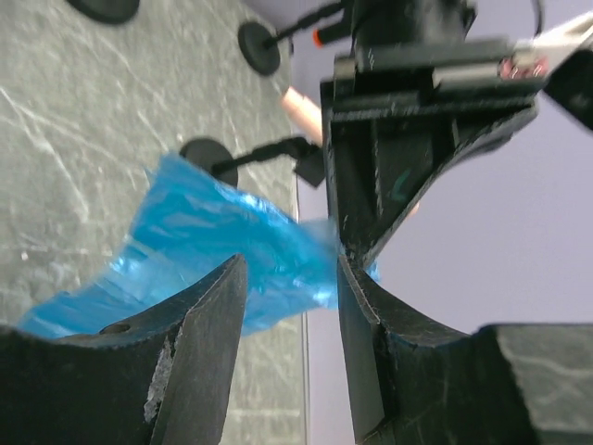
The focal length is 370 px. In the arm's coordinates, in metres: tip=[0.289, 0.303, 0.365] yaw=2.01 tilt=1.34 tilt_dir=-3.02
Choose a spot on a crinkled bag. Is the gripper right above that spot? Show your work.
Crinkled bag: at (284, 246)
Spot straight below the gripper: (6, 302)
Offset right in the image ≈ 0.014 m
Offset up in the image ≈ 0.012 m
Image right, in the arm's axes = (cos(yaw), sin(yaw)) = (cos(2.01), sin(2.01)) = (-0.425, 0.905)
Image up, in the arm's axes = (-sin(yaw), cos(yaw)) = (-0.905, -0.425)
Move = offset right × image right + offset up × image up = 0.014 × (-0.425, 0.905) + 0.012 × (-0.905, -0.425) = (-0.017, 0.008) m
Target = tip + move = (0.289, 0.303) + (-0.017, 0.008) = (0.272, 0.311) m
Length of the move = √((-0.017)² + 0.008²) = 0.019 m
Lined up (within 0.02 m)? 0.019 < 0.02, so yes
